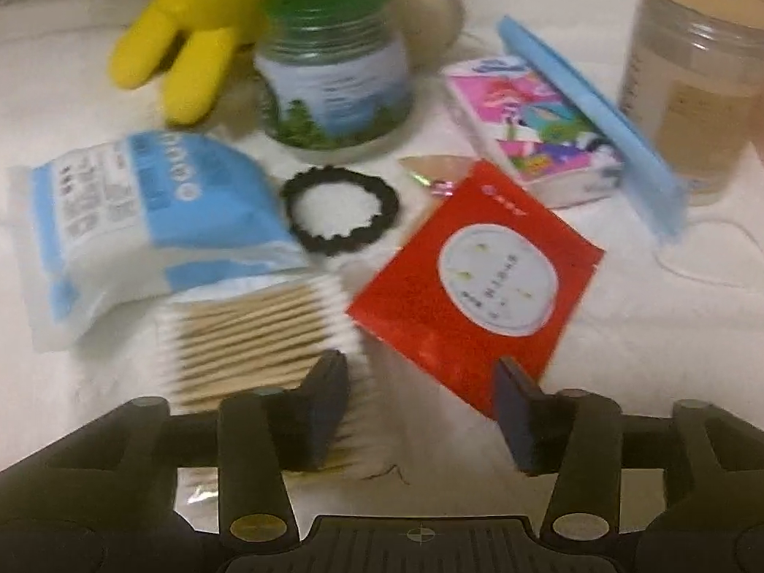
Input: the red wet-wipe pack at [480, 285], width
Output: 6.6 cm.
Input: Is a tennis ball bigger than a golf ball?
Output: Yes, a tennis ball is bigger than a golf ball.
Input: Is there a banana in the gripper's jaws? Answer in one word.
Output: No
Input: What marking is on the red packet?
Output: It has a pale round label with dark printing on it.
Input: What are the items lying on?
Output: They are lying on a white, cloth-like surface.
